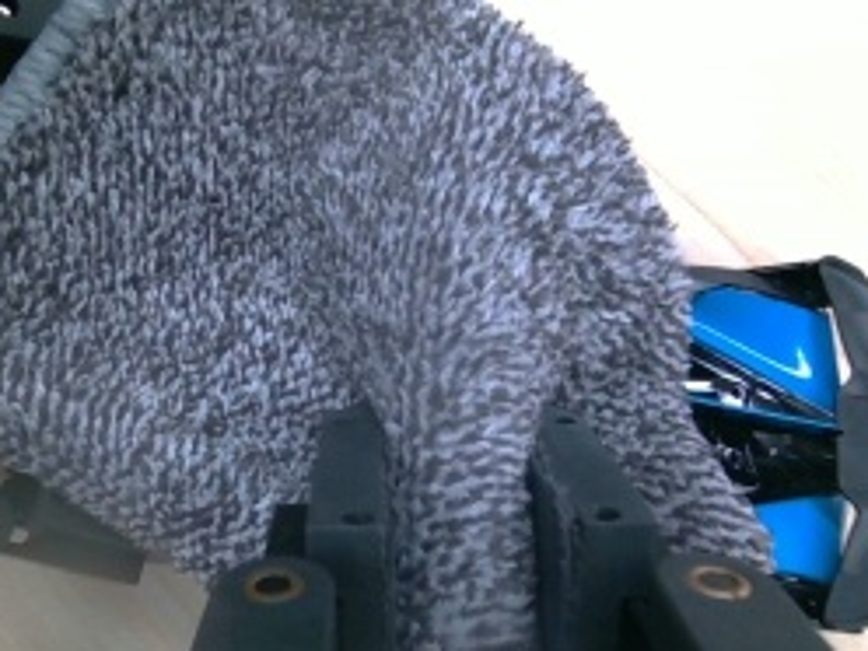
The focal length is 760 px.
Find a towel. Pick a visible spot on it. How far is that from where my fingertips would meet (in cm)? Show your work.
Where the fingertips would meet: at (439, 477), depth ≈ 11.2 cm
Towel: at (306, 264), depth ≈ 10.5 cm
Forward = object depth - fingertip depth = 10.5 - 11.2 = -0.7 cm
Right of the fingertips ≈ -1.9 cm
Down from the fingertips ≈ -3.0 cm
Distance = √(forward² + right² + down²) = √((-0.7)² + (-1.9)² + (-3.0)²) = 3.6 cm
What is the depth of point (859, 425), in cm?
13.0
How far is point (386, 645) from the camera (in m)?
0.075
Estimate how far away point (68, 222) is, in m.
0.097
